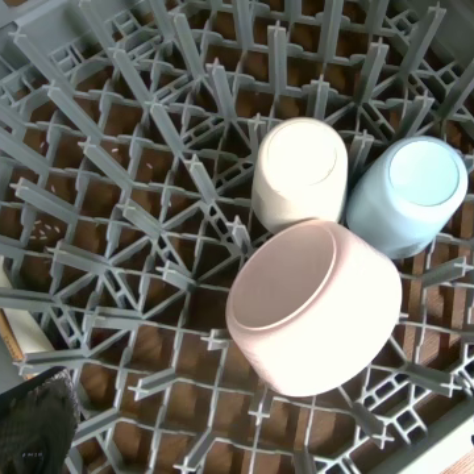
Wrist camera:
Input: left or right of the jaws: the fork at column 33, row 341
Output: left
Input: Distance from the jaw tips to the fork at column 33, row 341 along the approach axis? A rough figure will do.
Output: roughly 20 centimeters
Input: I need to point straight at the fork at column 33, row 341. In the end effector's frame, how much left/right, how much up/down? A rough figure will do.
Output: left 19 centimeters and down 14 centimeters
